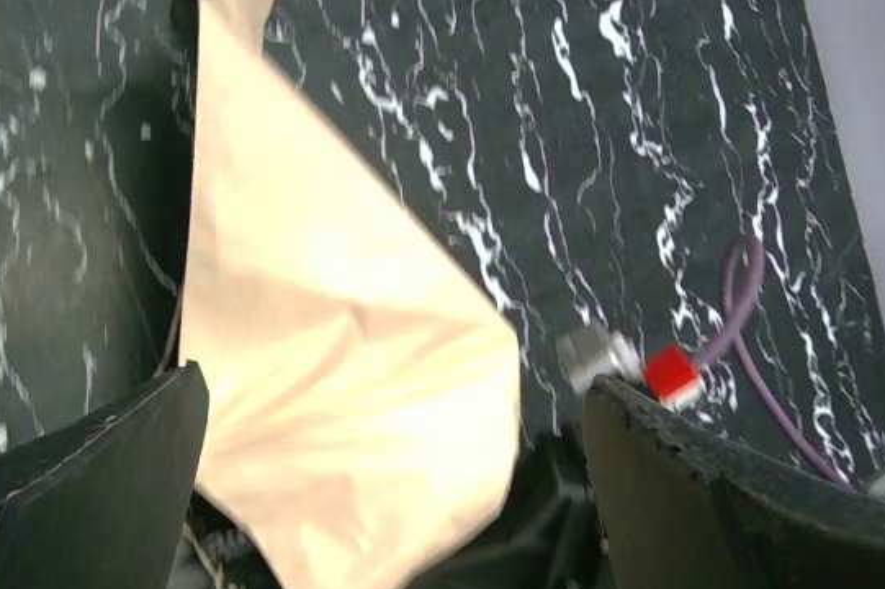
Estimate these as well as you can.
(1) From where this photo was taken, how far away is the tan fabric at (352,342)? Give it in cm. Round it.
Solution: roughly 27 centimeters
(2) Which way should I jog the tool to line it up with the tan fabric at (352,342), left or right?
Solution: left
